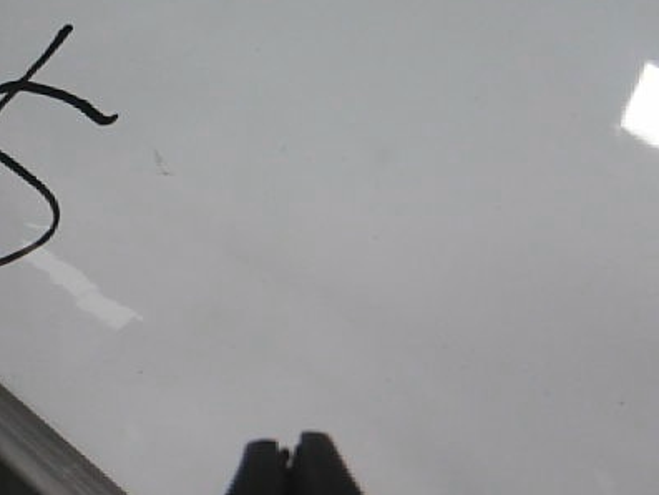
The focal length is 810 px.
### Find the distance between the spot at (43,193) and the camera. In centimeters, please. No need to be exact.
32 centimetres

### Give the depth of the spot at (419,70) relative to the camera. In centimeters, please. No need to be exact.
29 centimetres

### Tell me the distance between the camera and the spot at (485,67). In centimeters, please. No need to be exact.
28 centimetres

